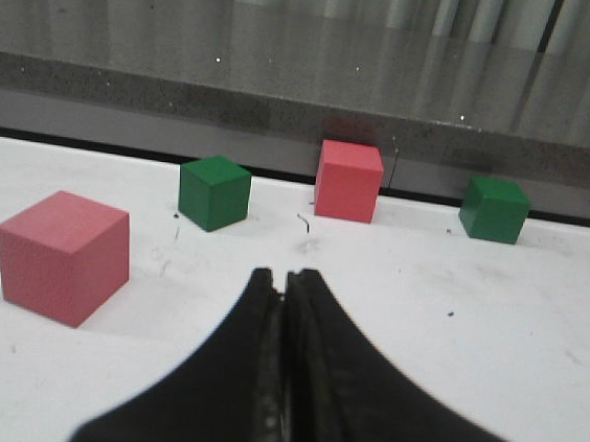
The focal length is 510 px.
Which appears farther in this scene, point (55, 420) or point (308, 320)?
point (55, 420)

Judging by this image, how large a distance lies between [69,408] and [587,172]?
0.540m

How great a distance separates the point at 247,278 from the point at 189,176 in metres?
0.111

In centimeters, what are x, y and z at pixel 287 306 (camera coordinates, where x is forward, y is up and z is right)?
(12.0, -2.0, -0.2)

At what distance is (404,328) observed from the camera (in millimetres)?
394

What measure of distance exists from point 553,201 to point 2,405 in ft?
1.821

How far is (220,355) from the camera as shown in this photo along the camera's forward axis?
8.1cm

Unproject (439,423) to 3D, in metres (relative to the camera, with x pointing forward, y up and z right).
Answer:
(0.065, -0.025, 0.018)

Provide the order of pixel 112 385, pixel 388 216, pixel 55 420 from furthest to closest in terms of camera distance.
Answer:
pixel 388 216 → pixel 112 385 → pixel 55 420

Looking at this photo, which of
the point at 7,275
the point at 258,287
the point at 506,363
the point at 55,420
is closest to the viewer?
the point at 258,287

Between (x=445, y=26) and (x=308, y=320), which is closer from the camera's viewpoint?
(x=308, y=320)

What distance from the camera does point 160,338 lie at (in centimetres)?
34.7

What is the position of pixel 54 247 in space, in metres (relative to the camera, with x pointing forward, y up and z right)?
(0.318, -0.016, -0.148)

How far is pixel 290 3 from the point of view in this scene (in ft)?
3.592

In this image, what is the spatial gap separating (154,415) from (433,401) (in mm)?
36

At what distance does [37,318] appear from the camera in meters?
0.345

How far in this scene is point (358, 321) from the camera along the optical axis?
1.289ft

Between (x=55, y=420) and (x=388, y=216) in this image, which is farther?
(x=388, y=216)

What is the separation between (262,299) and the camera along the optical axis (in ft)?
0.352

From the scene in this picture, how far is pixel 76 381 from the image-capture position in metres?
0.308

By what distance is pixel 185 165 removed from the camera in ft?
1.516

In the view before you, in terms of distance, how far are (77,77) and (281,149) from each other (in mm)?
227
